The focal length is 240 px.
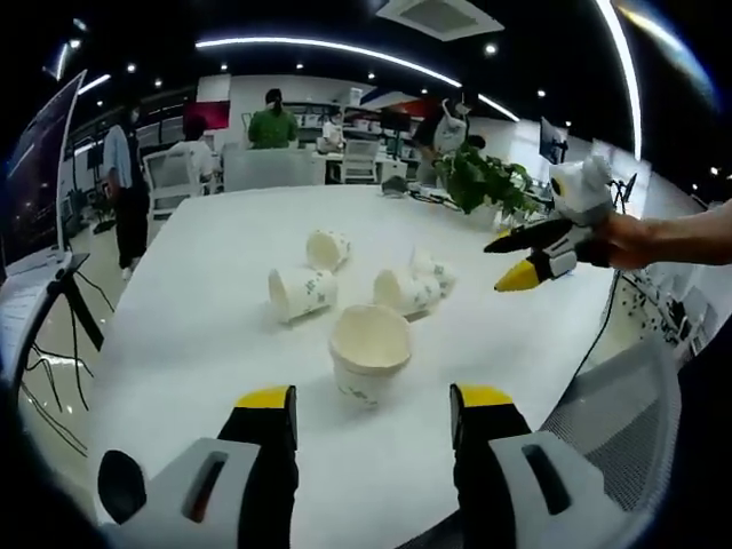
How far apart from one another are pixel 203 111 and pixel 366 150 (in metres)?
2.126

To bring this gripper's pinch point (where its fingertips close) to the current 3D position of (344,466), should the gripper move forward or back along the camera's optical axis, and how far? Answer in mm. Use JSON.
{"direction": "forward", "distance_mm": 49}

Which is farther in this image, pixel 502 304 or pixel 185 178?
pixel 185 178

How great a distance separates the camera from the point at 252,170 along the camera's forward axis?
0.925 meters

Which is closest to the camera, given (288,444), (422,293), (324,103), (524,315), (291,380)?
(288,444)

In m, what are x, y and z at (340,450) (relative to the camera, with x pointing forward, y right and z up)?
(0.187, -0.030, -0.168)

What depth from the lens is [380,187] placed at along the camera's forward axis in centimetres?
124.3

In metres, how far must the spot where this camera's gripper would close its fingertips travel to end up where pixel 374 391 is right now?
0.099

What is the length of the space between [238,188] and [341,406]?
1031 millimetres

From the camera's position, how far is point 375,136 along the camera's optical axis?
4.959m

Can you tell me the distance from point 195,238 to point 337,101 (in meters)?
5.214

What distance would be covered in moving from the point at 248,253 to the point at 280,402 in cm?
46.4

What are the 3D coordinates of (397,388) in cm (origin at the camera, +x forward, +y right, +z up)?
(25.9, 3.0, -13.2)

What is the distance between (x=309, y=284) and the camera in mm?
319

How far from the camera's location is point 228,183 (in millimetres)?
885

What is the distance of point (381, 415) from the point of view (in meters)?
0.226

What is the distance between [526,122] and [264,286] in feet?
21.796

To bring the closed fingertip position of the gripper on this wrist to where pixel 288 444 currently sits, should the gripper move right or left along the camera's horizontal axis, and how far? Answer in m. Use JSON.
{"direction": "left", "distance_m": 0.028}

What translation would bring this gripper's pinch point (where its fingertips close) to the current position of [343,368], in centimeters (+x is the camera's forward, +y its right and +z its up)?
(6.7, -2.1, -2.8)

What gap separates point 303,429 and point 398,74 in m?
5.989

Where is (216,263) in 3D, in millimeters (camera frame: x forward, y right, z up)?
(430, -322, 23)

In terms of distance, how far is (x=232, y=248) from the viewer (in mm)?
490

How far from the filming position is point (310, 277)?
1.075 feet

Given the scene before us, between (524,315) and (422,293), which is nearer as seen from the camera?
(422,293)

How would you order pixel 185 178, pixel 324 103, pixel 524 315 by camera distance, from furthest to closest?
pixel 324 103
pixel 185 178
pixel 524 315

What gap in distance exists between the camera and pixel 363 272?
46.8 centimetres

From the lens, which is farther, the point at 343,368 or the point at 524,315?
the point at 524,315
